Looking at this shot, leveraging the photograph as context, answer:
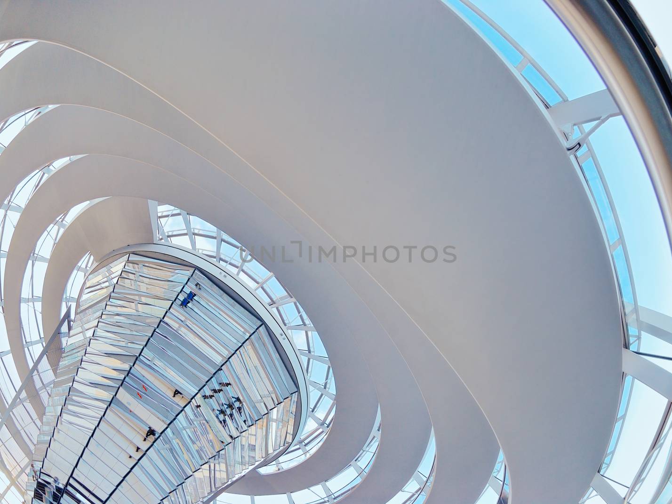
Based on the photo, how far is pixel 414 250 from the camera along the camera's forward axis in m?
8.97

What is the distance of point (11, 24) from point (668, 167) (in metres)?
11.0

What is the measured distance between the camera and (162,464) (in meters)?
15.7

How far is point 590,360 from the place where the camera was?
30.5ft

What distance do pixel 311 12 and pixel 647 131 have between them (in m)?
4.74

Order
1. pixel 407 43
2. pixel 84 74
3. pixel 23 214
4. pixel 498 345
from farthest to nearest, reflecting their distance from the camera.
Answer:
1. pixel 23 214
2. pixel 84 74
3. pixel 498 345
4. pixel 407 43

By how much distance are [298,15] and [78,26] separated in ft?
12.0

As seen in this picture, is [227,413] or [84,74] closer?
[84,74]

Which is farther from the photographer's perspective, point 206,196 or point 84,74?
point 206,196

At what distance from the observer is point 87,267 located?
912 inches

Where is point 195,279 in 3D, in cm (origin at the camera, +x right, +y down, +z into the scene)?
(-532, 104, 1941)

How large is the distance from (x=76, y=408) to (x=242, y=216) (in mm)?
7854

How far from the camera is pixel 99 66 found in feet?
41.1

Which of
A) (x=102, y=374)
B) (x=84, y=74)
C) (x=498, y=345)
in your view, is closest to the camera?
(x=498, y=345)

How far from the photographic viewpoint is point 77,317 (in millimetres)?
18713

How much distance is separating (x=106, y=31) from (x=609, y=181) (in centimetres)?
830

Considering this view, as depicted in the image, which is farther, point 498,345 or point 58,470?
point 58,470

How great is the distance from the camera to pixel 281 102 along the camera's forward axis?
26.7 feet

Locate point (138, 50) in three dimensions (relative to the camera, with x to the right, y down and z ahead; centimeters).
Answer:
(-310, -317, 807)

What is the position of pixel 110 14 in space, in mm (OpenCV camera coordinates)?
(-3499, -3680, 7969)

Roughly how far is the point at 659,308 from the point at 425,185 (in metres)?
4.33

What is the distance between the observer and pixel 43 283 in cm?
2265

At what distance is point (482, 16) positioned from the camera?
8.31m
